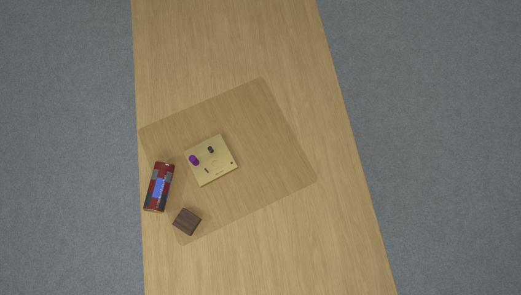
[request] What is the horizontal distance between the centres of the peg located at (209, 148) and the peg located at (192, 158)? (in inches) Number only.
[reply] 2
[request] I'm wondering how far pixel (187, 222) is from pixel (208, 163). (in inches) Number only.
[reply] 6
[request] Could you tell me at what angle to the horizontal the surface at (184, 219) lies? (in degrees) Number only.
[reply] 0
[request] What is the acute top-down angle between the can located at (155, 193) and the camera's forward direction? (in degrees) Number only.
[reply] 13
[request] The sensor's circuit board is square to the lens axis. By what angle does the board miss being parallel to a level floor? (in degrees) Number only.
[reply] 17
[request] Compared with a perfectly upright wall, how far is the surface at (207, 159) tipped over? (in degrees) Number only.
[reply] 90
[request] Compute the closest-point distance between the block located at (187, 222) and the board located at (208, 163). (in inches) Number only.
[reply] 3
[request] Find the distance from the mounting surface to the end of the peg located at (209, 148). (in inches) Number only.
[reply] 1
